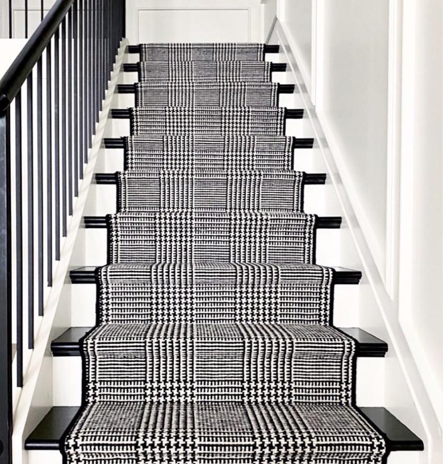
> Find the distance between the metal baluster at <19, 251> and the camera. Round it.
232 cm.
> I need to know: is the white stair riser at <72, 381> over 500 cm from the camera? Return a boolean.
False
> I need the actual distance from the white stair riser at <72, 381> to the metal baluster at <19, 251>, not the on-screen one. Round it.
43 cm.
